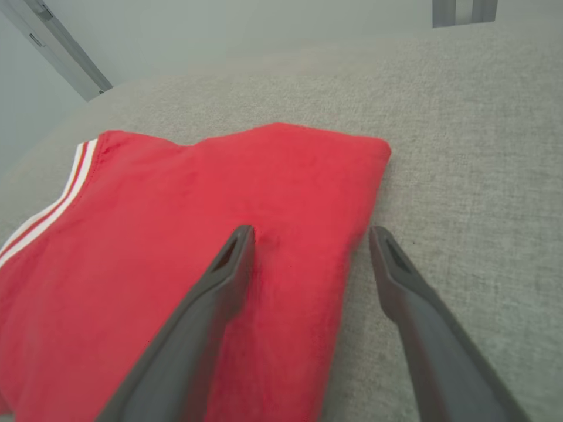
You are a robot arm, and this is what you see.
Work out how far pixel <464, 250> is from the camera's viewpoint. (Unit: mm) About 104 mm
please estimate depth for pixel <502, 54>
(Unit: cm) About 17.4 cm
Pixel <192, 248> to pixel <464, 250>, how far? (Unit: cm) About 10.9 cm
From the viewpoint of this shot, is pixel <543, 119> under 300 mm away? Yes
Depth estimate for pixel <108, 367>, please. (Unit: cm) About 10.7 cm
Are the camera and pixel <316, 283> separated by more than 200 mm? No
